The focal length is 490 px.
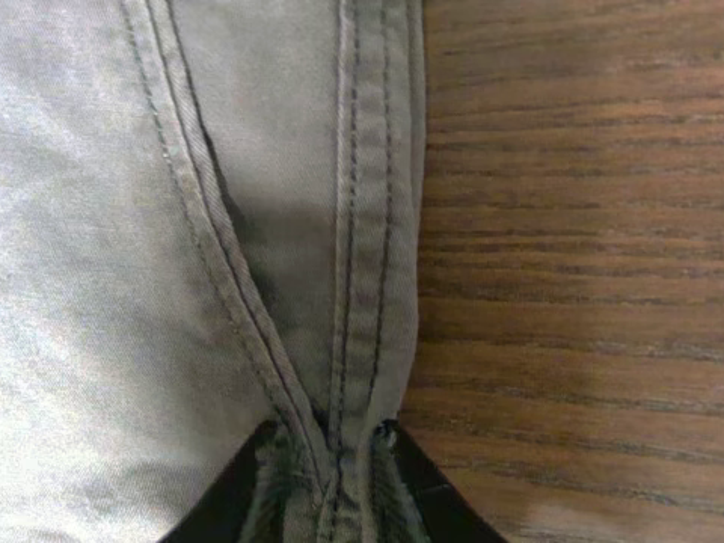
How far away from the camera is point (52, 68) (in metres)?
0.090

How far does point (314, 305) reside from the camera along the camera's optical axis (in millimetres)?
97

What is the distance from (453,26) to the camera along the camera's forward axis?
10.7cm

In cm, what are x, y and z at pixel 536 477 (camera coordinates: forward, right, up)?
(10.2, 3.5, -4.2)

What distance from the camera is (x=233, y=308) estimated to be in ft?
0.312

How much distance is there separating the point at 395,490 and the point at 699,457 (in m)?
0.061

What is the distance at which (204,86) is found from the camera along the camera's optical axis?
9.0cm

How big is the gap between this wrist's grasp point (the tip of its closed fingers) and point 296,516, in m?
0.017

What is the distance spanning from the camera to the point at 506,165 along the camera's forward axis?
0.342 ft

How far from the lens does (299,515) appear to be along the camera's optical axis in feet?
0.322

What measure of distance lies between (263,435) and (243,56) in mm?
69

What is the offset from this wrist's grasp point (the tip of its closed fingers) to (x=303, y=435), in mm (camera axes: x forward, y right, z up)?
(2, -5, 1)

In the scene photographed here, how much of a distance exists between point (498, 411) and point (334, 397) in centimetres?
3.5

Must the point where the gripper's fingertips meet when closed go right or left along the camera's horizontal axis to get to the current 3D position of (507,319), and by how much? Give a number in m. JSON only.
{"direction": "right", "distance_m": 0.037}

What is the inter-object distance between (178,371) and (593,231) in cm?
8.7

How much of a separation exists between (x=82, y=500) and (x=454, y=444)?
8.0 cm

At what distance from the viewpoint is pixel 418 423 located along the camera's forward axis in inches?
4.23

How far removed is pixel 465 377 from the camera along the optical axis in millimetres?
105

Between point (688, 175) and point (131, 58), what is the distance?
10.8 cm

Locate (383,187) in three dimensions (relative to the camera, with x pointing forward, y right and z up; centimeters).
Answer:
(9.6, 0.4, 1.6)

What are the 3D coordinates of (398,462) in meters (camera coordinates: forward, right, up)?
(0.075, 0.006, -0.029)
